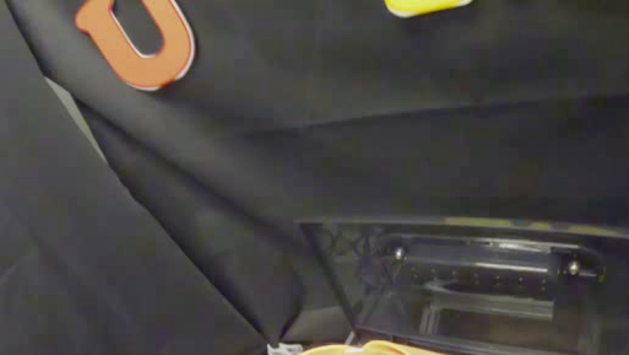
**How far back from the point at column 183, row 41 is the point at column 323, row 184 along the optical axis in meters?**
It's 0.116 metres deeper.

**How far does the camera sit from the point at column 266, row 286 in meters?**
It's 1.073 metres away.

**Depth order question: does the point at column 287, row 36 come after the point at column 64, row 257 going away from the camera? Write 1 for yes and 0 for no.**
0

